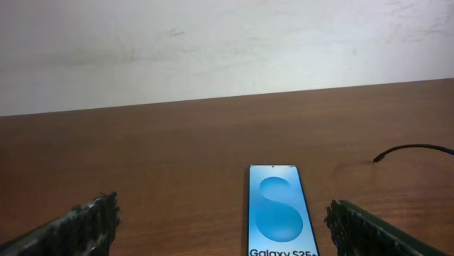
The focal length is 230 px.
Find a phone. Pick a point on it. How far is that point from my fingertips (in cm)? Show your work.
Where the fingertips would meet: pixel (225, 210), depth ≈ 9.5 cm
Phone: pixel (281, 237), depth ≈ 26.4 cm
Ahead = object depth − fingertip depth = 26.4 − 9.5 = 16.9 cm
Right of the fingertips ≈ 6.3 cm
Down from the fingertips ≈ 9.1 cm
Distance = √(ahead² + right² + down²) = √(16.9² + 6.3² + 9.1²) = 20.2 cm
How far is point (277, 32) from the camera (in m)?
0.569
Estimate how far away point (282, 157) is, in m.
0.398
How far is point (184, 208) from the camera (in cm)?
31.6
